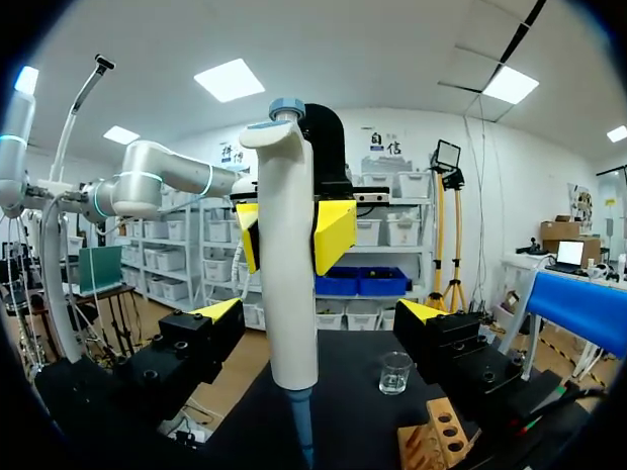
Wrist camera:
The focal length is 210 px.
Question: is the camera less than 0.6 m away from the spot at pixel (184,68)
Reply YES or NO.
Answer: NO

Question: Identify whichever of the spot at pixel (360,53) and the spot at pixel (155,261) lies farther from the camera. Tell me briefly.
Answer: The spot at pixel (155,261), by depth.

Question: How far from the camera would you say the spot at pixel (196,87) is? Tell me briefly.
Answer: About 1.66 m from the camera.

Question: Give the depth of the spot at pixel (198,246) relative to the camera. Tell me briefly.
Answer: Roughly 2.45 m.

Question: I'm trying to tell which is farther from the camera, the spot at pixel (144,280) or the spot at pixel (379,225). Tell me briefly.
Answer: The spot at pixel (144,280).

